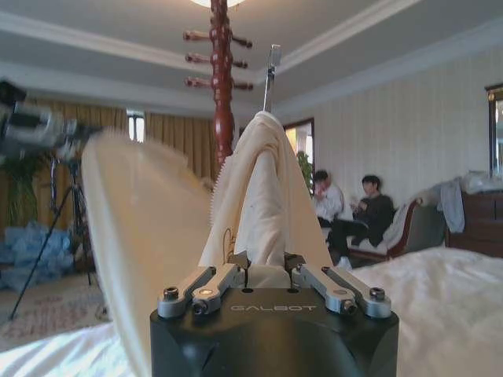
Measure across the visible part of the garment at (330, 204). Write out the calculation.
Physical size ~ 35.3 cm
Edge pixels: (323, 195), (337, 214)
Apparent size = sqrt((337 - 323)**2 + (214 - 195)**2) = 24 px
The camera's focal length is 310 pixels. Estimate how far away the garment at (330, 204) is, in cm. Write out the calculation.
Distance = focal length * physical size / apparent size = 310 * 35.3 / 24 = 456.0 cm
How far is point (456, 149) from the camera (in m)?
3.205
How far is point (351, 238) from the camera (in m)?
3.489
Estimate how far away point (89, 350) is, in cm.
60.0
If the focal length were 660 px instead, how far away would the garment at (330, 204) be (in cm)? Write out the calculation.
Distance = focal length * physical size / apparent size = 660 * 35.3 / 24 = 970.7 cm
